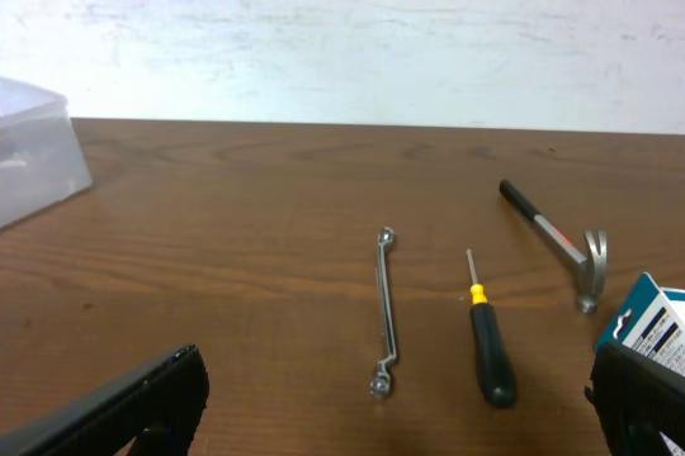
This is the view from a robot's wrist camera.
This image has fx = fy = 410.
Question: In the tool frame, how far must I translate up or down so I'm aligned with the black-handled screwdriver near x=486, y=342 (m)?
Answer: Down by 0.112 metres

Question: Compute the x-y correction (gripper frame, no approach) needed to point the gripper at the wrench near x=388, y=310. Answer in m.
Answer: Left by 0.003 metres, then down by 0.117 metres

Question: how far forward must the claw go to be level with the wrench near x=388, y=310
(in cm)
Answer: 18.6 centimetres

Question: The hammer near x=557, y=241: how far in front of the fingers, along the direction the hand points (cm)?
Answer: 25.6 centimetres

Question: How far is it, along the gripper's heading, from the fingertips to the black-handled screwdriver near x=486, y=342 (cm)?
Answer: 14.5 centimetres

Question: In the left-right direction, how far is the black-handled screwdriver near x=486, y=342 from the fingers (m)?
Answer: Right by 0.063 metres

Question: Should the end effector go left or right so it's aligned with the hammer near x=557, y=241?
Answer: Right

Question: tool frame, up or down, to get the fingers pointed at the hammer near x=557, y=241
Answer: Down

